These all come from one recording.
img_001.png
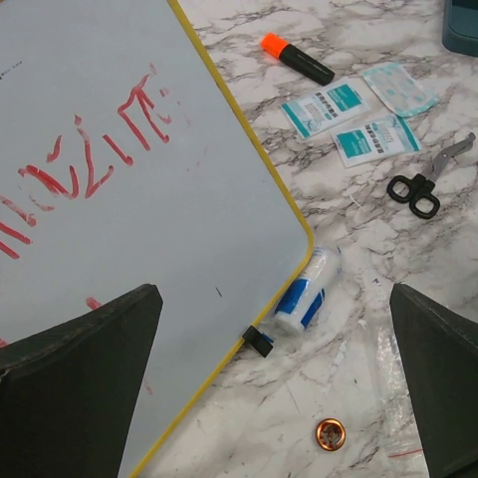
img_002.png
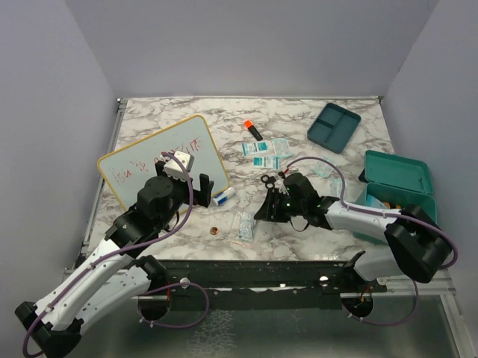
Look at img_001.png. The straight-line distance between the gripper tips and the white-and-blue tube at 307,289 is 21.3 cm.
